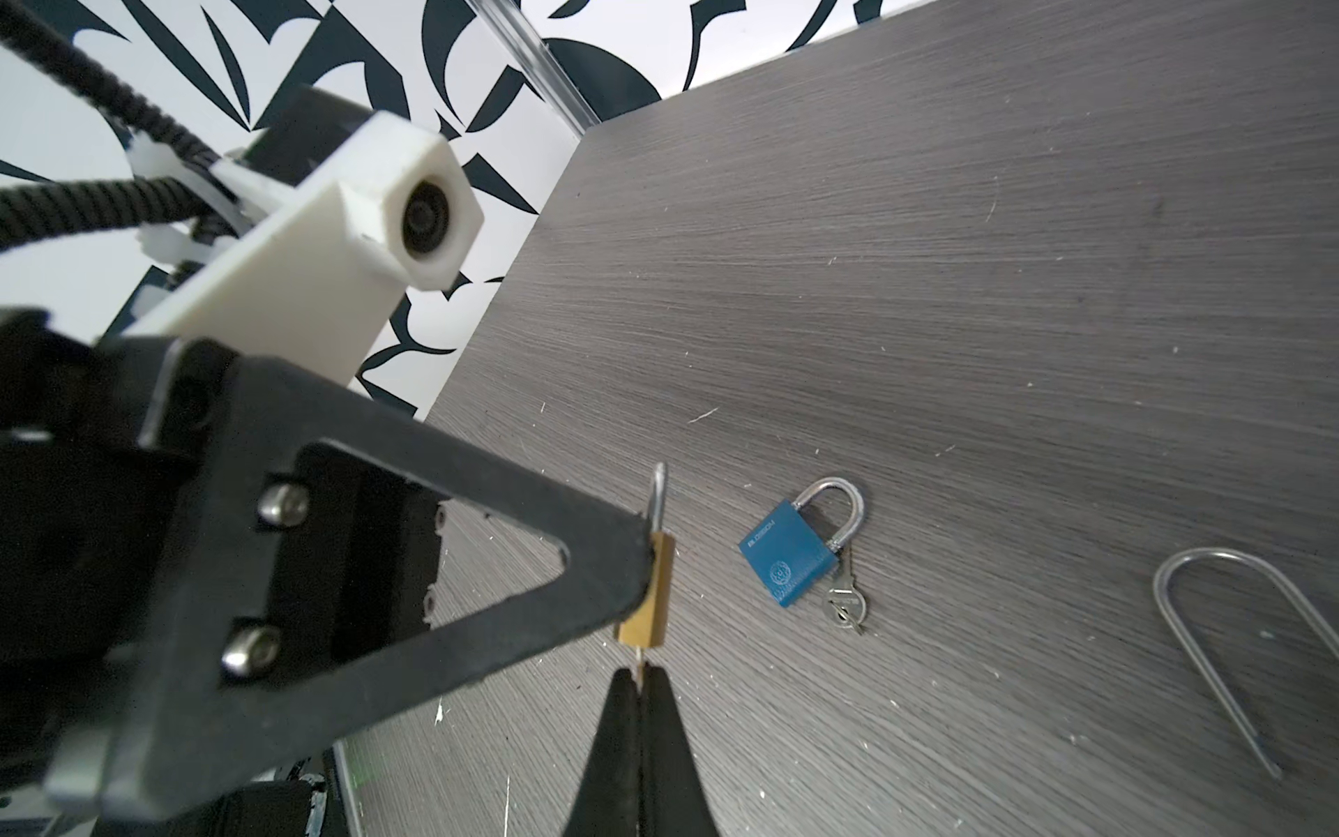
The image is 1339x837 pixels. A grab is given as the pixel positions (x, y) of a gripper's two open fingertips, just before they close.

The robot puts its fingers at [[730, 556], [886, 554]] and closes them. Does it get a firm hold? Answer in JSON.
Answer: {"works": true}

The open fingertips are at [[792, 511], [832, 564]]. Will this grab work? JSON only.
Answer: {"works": false, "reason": "too_narrow"}

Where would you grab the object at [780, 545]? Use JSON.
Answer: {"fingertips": [[776, 493], [854, 588]]}

